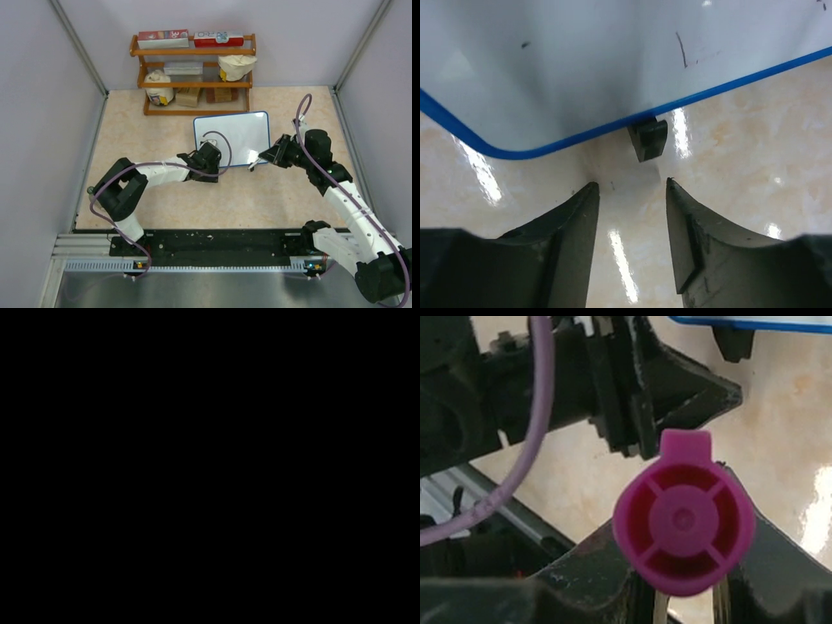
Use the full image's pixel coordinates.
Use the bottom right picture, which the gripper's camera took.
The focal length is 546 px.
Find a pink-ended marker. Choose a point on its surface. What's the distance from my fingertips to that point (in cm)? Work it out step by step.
Where the fingertips would meet: pixel (694, 474), depth ~ 14.9 cm
Pink-ended marker: pixel (681, 529), depth ~ 7.3 cm
Forward = object depth - fingertip depth = 7.3 - 14.9 = -7.6 cm
Right of the fingertips ~ 0.0 cm
Down from the fingertips ~ -0.3 cm
Straight-line distance = sqrt(forward**2 + right**2 + down**2) = sqrt((-7.6)**2 + 0.0**2 + (-0.3)**2) = 7.6 cm
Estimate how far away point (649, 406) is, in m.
0.32
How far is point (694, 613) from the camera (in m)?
0.42
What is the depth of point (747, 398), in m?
0.39
